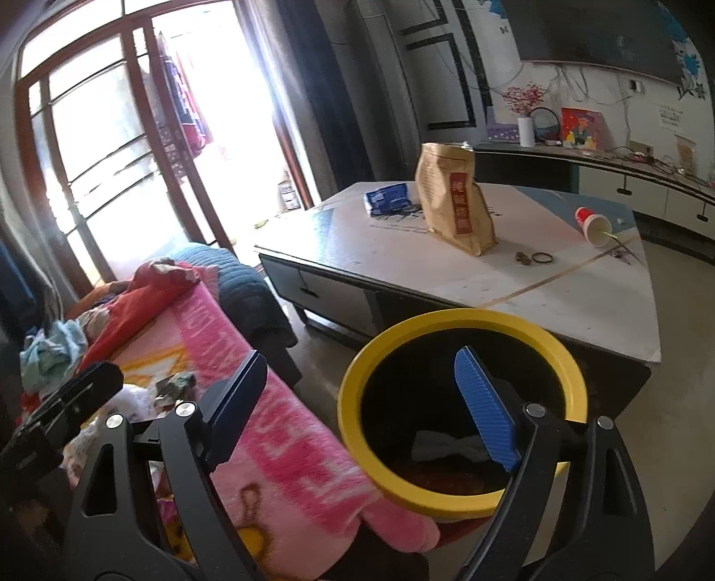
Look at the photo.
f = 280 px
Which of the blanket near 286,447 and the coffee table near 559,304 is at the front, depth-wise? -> blanket
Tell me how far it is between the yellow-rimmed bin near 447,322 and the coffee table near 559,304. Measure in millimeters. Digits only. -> 248
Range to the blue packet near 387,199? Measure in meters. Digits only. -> 0.933
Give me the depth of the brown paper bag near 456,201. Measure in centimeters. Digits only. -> 54.6
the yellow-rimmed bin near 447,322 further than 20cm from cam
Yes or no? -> yes
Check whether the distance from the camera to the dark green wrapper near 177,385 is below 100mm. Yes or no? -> no
